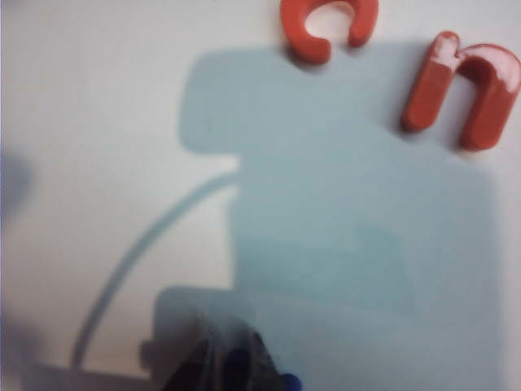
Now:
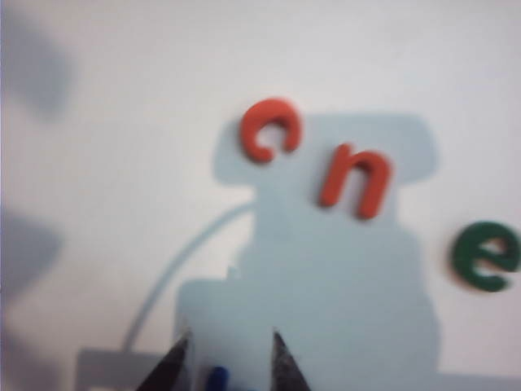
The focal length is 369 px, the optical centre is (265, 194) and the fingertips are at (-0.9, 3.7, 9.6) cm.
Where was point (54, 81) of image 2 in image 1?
out of view
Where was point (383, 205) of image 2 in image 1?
[504, 131]
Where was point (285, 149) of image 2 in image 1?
[350, 42]
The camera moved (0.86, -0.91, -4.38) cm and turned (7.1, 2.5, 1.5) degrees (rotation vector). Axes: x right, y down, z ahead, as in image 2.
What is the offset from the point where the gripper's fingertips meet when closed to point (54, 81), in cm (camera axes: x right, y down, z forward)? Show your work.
In image 1: out of view, so can't triangulate
Estimated depth: about 15.6 cm
Right of the camera = (x - centre x) * depth / focal length = (54 - 265) * 15.6 / 369 = -8.9 cm
Down from the camera = (y - centre y) * depth / focal length = (81 - 194) * 15.6 / 369 = -4.8 cm
Offset = (right, down, depth) - fingertips = (-8.9, -4.8, 15.6) - (-0.9, 3.7, 9.6) = (-8.0, -8.5, 6.0) cm
If I closed now, would that point be between the fingertips? no
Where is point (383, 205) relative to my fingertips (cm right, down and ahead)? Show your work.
In image 1: (504, 131)
Lens distortion: small
Corrected for the turn = (504, 131) rotated by (-7.1, -2.5, -1.5) degrees = (478, 173)
Parallax in x = 478 - 383 = 95 px
Pixels from centre = 478 - 265 = 213 px
Depth = (focal length * move right - pixels from centre * move ahead) / parallax = (369 * 0.86 - 213 * (-4.38)) / 95 = (317.34 - (-932.94)) / 95 = 1250.28 / 95 = 13.2 cm
Right of the camera = (x - centre x) * depth / focal length = (383 - 265) * 13.2 / 369 = 4.2 cm
Down from the camera = (y - centre y) * depth / focal length = (205 - 194) * 13.2 / 369 = 0.4 cm
Offset = (right, down, depth) - fingertips = (4.2, 0.4, 13.2) - (-0.9, 3.7, 9.6) = (5.1, -3.3, 3.6) cm
If I closed now, would that point be between the fingertips? no
